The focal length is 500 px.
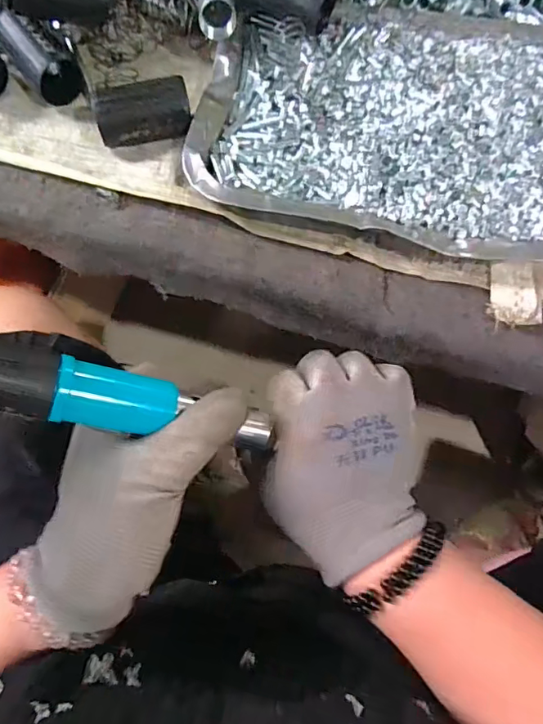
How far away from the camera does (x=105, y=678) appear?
23.5 cm

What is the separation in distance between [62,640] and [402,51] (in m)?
0.417

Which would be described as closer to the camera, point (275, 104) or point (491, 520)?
point (275, 104)

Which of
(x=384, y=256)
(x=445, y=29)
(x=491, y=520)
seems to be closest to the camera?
(x=384, y=256)

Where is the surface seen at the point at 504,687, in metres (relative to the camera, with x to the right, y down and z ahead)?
(0.121, 0.170, 0.259)

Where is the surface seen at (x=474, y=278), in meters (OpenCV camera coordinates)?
(0.129, -0.053, 0.334)

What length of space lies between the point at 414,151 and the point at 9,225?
0.272 metres

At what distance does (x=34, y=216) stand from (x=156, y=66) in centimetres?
14.7

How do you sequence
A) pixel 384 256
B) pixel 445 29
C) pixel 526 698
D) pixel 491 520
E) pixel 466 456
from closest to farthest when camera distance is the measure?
pixel 526 698 < pixel 384 256 < pixel 445 29 < pixel 491 520 < pixel 466 456

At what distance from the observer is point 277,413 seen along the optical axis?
0.918 feet

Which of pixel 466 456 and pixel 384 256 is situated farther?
pixel 466 456

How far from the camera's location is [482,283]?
13.10 inches

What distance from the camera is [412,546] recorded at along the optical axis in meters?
0.271

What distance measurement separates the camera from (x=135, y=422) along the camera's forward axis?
0.248 meters

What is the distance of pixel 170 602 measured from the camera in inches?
12.73

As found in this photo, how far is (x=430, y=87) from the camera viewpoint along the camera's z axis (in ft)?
1.143

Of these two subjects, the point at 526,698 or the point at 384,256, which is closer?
the point at 526,698

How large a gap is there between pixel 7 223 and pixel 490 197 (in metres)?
0.316

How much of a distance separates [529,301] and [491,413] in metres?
0.624

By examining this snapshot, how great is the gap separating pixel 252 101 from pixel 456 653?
0.365m

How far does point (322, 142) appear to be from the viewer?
343 millimetres

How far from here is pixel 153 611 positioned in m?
0.311

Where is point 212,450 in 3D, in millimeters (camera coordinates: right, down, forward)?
(-30, 45, 248)
